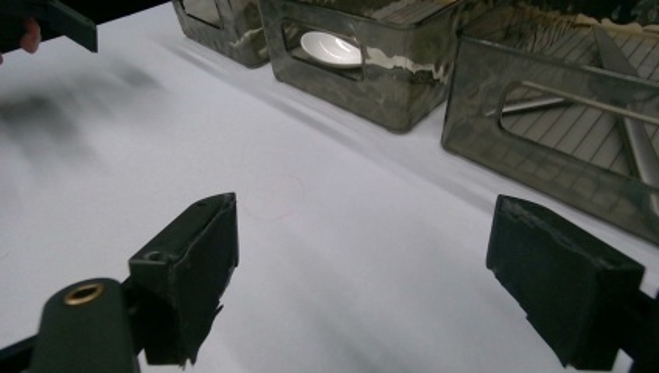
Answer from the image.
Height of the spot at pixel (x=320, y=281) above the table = 0.0 inches
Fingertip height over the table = 2.7 inches
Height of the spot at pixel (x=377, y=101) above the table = 0.8 inches
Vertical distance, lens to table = 6.0 inches
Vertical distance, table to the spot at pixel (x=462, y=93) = 1.7 inches
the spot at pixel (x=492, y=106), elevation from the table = 1.7 inches
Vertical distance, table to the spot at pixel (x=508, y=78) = 2.4 inches
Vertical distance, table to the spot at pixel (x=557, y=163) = 0.9 inches
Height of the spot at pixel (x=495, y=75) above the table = 2.3 inches
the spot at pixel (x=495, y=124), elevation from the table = 1.3 inches
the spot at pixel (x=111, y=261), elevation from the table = 0.0 inches
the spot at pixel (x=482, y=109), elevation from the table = 1.5 inches
